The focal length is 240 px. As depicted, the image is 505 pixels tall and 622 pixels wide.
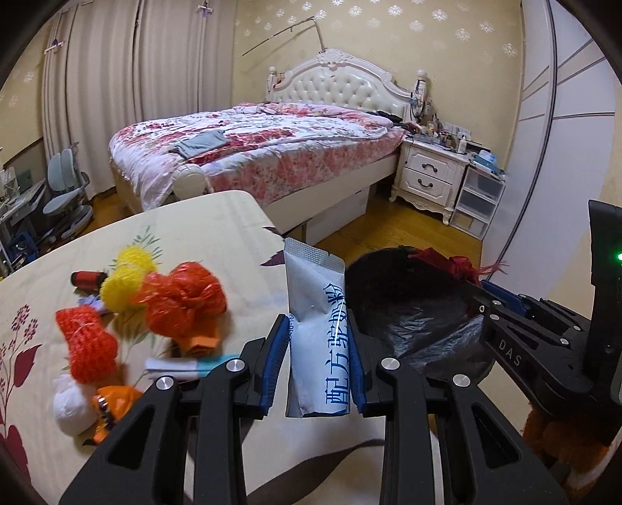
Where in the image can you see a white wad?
(72, 404)

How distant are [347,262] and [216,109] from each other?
109.41 inches

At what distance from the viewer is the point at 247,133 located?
0.81 m

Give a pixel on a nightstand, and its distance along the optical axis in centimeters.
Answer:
[432,171], 152.8 centimeters

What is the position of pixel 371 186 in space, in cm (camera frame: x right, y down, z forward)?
(42.7, -54.5, 164.5)

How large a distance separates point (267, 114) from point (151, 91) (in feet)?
5.04

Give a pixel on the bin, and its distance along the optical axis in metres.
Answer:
[393, 288], 0.440 metres

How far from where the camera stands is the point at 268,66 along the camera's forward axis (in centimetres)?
226.7

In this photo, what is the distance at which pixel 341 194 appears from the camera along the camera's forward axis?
1.25 m

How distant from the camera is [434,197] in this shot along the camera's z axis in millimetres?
1612

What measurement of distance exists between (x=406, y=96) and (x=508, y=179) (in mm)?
1112

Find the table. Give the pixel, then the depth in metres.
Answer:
[218, 229], 0.308 metres

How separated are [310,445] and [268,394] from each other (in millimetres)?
96

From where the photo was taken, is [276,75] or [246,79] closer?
[276,75]

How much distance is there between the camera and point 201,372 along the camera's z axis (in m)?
0.15

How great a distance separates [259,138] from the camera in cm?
77.6

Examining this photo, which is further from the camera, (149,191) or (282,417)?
(149,191)

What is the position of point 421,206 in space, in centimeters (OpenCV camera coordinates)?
(86.9, -43.8, 172.7)

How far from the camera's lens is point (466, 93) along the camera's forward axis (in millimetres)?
1319

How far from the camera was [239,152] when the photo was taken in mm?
682

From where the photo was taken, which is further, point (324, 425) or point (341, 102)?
point (341, 102)

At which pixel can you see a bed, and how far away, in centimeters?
[253,152], 70.1 centimeters

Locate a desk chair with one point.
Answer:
[66, 194]
